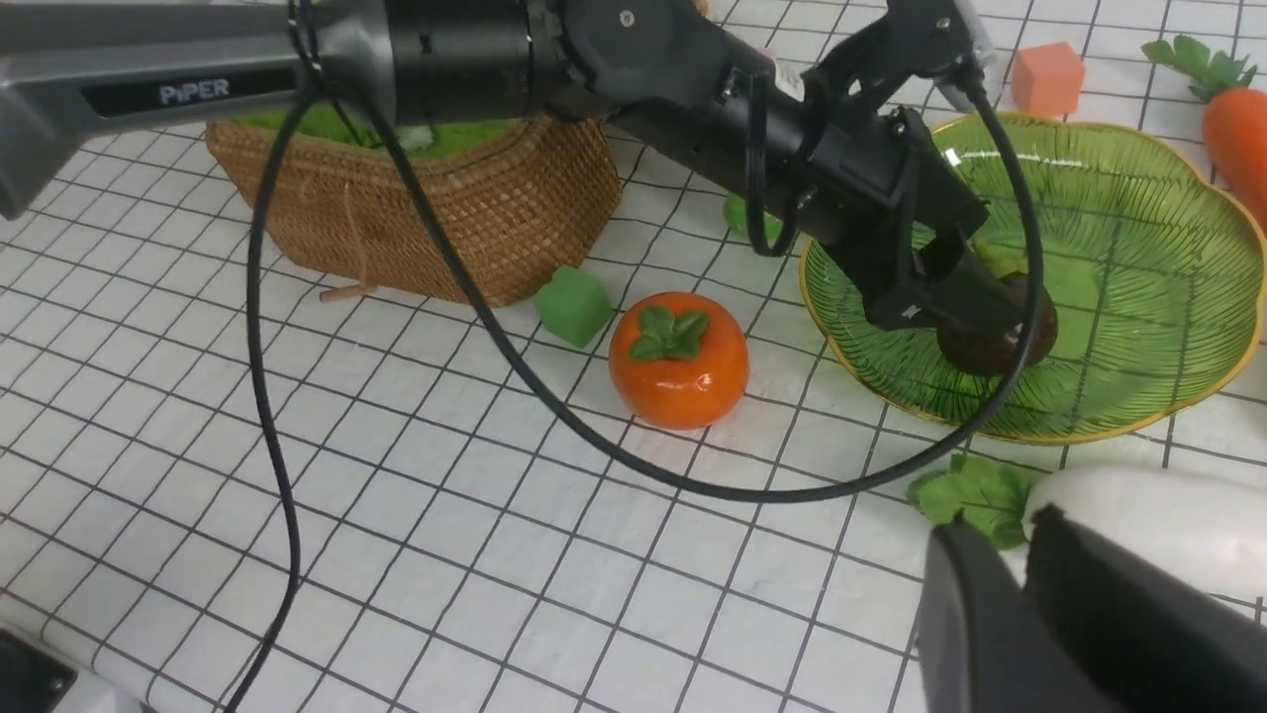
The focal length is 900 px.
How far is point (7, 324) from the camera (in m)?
0.739
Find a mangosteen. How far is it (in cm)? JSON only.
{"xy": [978, 355], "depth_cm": 48.9}
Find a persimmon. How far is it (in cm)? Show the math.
Pixel: (679, 345)
Edges: (609, 361), (748, 361)
Apparent size = 748 - 609 = 139 px
Real size ≈ 8.1 cm
Distance = focal length · real size / apparent size = 900 · 8.1 / 139 = 52.4 cm
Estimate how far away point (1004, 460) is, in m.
0.489
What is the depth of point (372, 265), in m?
0.652
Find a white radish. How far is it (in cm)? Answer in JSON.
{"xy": [1185, 518], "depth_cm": 40.9}
